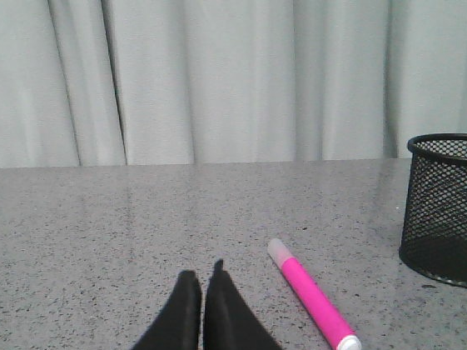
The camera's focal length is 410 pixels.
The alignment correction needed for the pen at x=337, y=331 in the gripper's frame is 0.080 m to the right and 0.094 m down.
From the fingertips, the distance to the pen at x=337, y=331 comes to 0.157 m.
